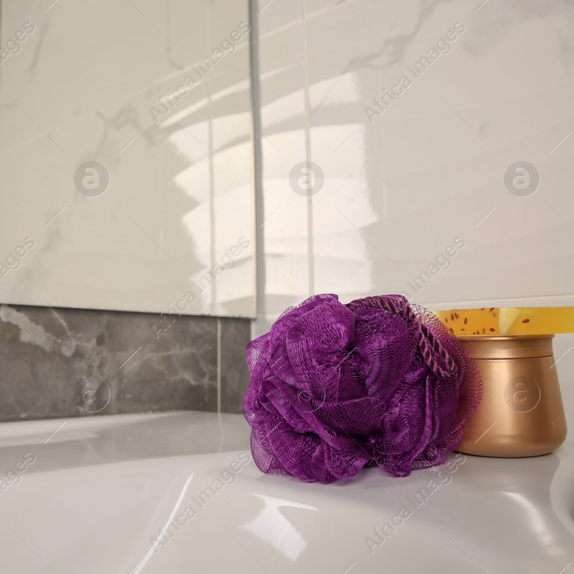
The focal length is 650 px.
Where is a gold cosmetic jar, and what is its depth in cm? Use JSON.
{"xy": [515, 397], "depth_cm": 35.8}
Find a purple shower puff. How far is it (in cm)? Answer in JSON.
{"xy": [356, 389], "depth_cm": 32.1}
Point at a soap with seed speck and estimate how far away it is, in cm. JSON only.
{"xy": [512, 320], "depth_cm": 36.1}
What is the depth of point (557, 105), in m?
0.473
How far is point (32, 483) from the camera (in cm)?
33.4
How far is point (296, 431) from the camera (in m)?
0.332
